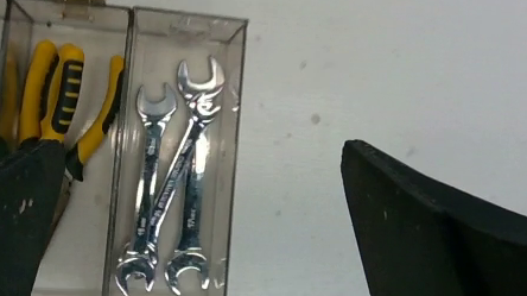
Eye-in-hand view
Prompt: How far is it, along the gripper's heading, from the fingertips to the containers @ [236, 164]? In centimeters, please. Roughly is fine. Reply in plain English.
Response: Close to 12 cm.

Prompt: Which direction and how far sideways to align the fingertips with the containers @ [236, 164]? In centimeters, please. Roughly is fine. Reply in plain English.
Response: From here, 2 cm to the right.

